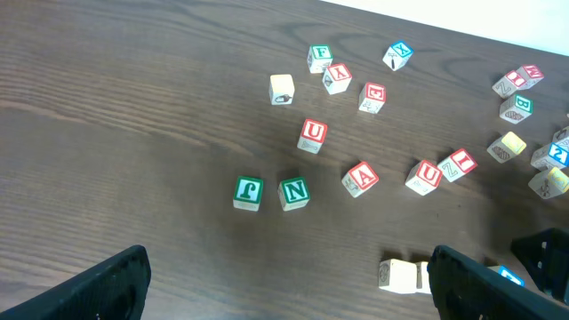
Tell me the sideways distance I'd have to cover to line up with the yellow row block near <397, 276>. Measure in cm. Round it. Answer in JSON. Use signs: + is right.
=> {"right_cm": 12}
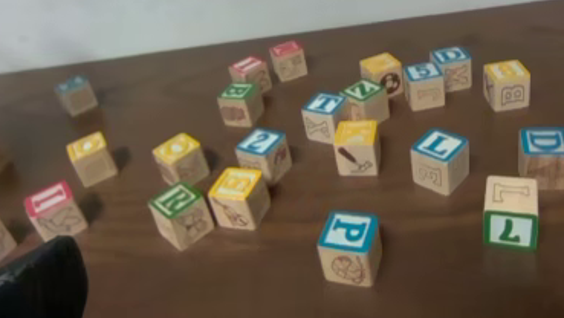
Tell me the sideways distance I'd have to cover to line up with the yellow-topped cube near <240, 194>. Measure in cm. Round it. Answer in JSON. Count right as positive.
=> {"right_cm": -6}
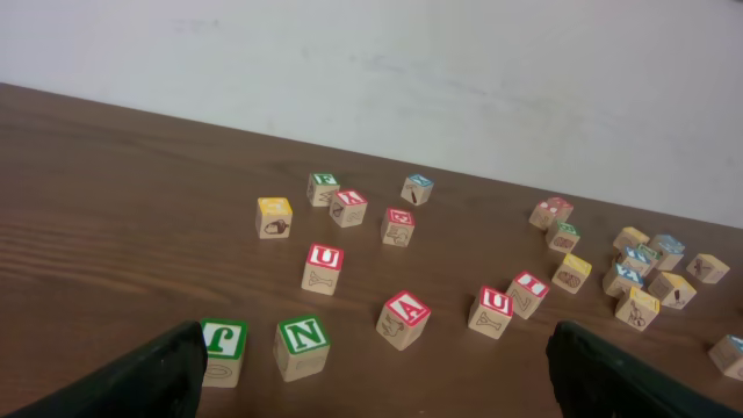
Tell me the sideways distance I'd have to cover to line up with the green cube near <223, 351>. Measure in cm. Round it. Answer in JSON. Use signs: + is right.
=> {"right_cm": -9}
